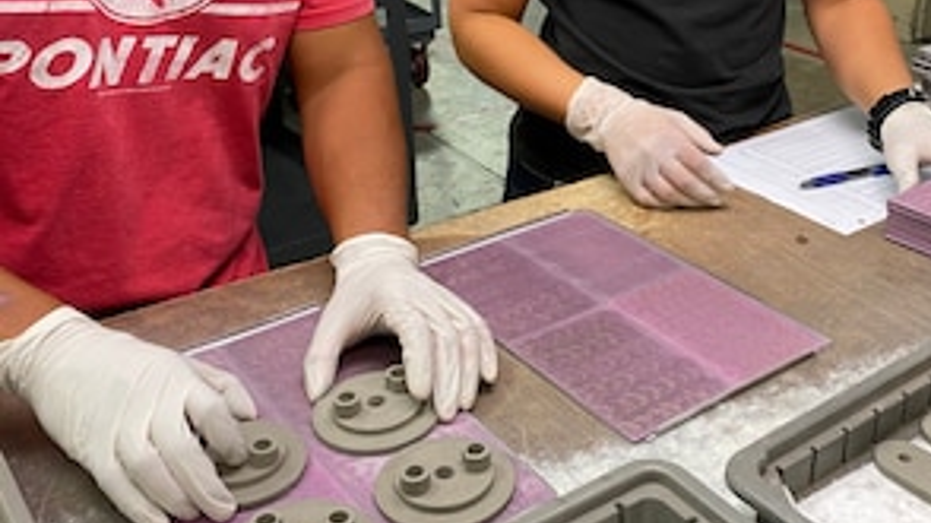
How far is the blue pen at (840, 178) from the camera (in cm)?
130.1
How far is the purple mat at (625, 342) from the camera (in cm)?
100.1
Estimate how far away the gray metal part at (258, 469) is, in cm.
79.6
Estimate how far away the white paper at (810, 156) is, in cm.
133.1
